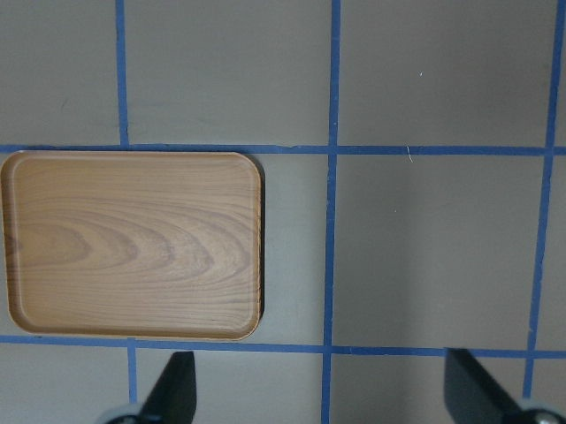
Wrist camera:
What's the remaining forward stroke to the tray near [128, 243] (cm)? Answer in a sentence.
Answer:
The remaining forward travel before the fingers are even with the tray is 33 cm.
